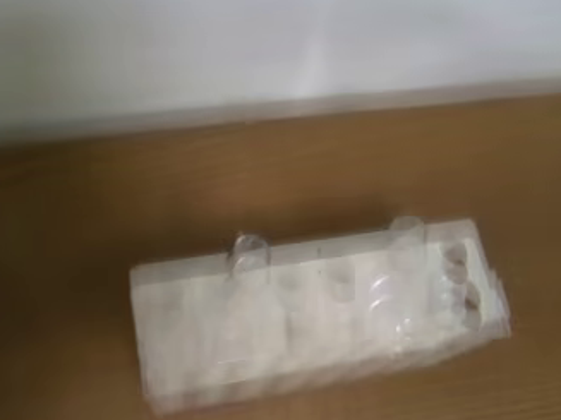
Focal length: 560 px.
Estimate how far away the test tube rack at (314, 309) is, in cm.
28.1
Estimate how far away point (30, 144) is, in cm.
37.6
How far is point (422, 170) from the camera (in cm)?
40.0
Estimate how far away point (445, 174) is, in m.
0.401
